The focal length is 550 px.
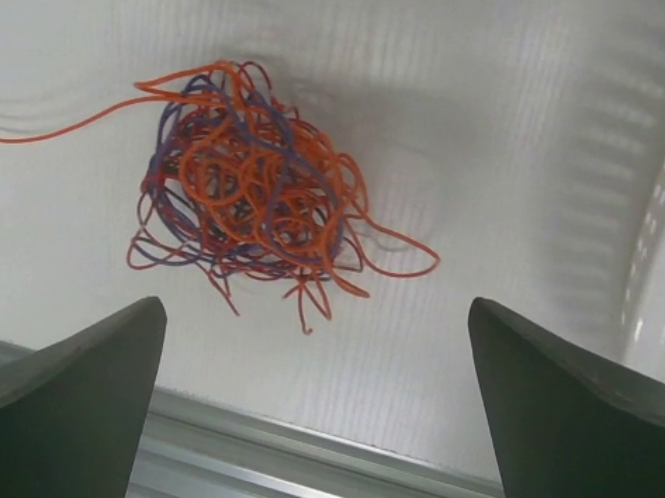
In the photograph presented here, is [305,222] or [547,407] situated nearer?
[547,407]

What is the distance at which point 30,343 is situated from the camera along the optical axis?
12.67 inches

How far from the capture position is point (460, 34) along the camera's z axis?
0.738 ft

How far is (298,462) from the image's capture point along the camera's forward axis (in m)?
0.315

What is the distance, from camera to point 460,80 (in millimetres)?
231

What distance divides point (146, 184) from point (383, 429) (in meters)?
0.175

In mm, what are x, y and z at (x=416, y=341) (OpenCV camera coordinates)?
(42, 46, 273)

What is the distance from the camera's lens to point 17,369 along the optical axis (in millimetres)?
93

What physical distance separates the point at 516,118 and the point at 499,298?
0.083m

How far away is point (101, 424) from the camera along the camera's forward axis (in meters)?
0.107

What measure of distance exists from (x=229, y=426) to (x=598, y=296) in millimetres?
208

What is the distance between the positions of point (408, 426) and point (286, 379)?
7.0 cm

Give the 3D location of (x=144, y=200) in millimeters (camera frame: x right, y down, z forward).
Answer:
(-96, -25, 275)

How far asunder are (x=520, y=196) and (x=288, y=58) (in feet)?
0.387

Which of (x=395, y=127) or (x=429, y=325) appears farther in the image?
(x=429, y=325)

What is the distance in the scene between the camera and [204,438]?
322mm

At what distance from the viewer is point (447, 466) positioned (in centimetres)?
29.6

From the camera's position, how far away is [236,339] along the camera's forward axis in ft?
0.960

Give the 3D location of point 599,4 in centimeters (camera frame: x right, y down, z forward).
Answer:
(10.3, -9.4, 21.3)

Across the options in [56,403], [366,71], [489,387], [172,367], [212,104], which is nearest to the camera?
[56,403]

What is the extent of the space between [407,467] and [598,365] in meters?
0.226

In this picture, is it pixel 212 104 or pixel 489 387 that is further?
pixel 212 104

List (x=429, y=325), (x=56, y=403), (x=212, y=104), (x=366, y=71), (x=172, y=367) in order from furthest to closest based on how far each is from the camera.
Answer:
(x=172, y=367) > (x=429, y=325) > (x=366, y=71) > (x=212, y=104) > (x=56, y=403)
